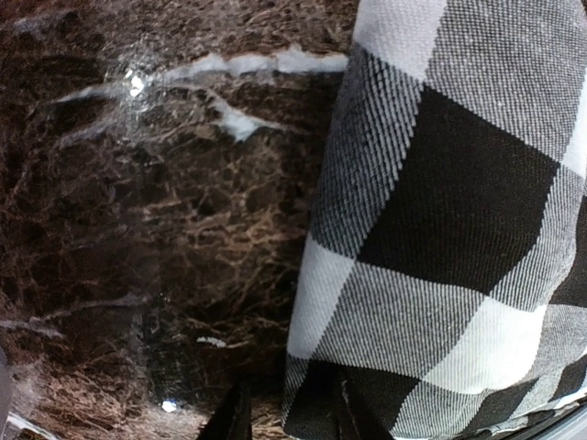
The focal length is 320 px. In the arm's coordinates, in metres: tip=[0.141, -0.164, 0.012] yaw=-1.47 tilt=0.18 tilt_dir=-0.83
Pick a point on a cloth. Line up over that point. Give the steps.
Cloth: at (404, 272)
Spot straight below the gripper: (293, 387)
Error right in the image ~ 0.028 m
Error up in the image ~ 0.044 m
Image right, in the arm's axes = (cos(yaw), sin(yaw)) = (cos(-1.47), sin(-1.47)) = (0.101, -0.995)
Image up, in the arm's axes = (-sin(yaw), cos(yaw)) = (0.995, 0.101)
Move = error right * image right + error up * image up = 0.028 * (0.101, -0.995) + 0.044 * (0.995, 0.101) = (0.047, -0.023) m
New position = tip + move = (0.141, -0.164) + (0.047, -0.023) = (0.188, -0.187) m
Length of the move = sqrt(0.047**2 + (-0.023)**2) = 0.052 m
Lined up before the move (within 0.02 m)? 0.052 >= 0.02, so no
